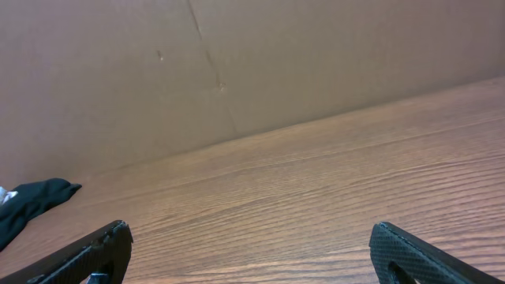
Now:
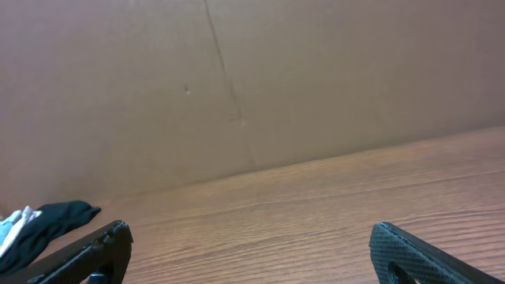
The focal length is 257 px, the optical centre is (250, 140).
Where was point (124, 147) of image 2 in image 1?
[99, 121]
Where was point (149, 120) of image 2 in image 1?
[123, 90]
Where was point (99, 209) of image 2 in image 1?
[80, 185]
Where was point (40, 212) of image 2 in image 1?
[15, 192]
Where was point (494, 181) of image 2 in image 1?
[469, 134]
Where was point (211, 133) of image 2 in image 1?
[190, 101]
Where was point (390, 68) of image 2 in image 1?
[372, 24]
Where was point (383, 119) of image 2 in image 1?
[364, 79]
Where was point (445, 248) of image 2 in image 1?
[422, 199]
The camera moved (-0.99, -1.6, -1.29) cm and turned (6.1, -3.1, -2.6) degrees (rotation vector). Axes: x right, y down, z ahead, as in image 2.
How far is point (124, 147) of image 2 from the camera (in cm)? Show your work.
Same point in image 1: (99, 121)
Lens distortion: small
Corrected for the turn = (99, 121) rotated by (-6.1, 3.1, 2.6) degrees = (118, 142)
Disparity in x = 118 - 124 = -6 px, too small to triangulate
Depth by eye ≈ 67.4 cm
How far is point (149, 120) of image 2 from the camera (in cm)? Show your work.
Same point in image 1: (123, 90)
Lens distortion: small
Corrected for the turn = (123, 90) rotated by (-6.1, 3.1, 2.6) degrees = (143, 114)
Disparity in x = 143 - 149 = -6 px, too small to triangulate
Depth by eye ≈ 63.5 cm
